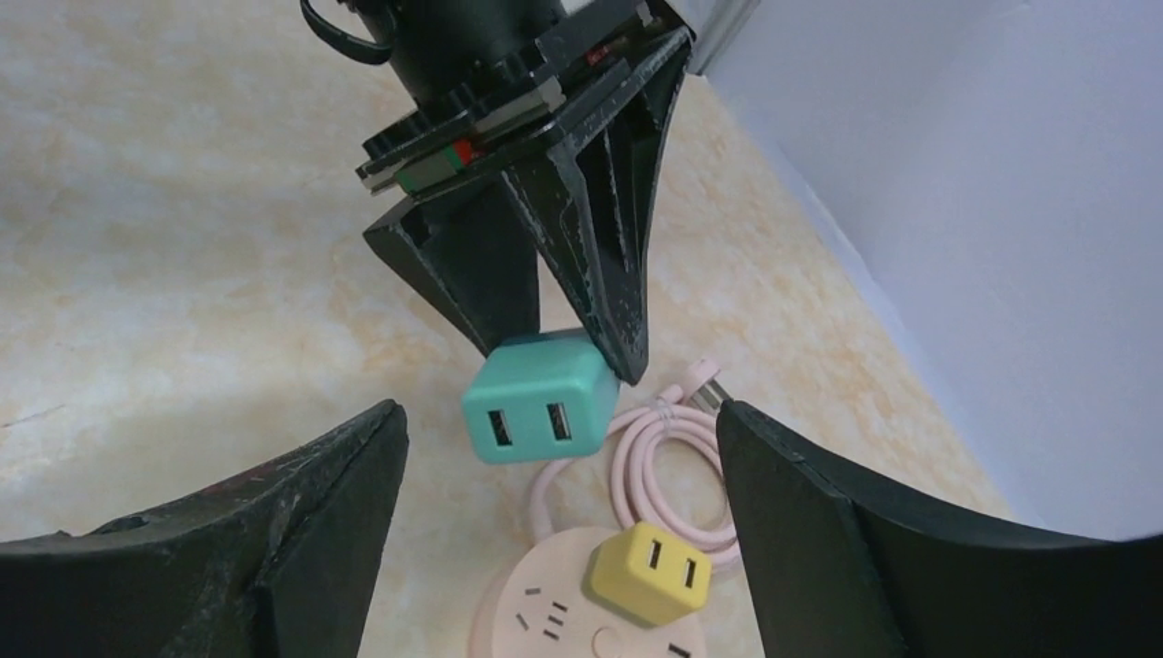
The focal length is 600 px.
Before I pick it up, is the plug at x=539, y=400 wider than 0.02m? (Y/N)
Y
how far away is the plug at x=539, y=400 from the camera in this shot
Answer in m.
0.167m
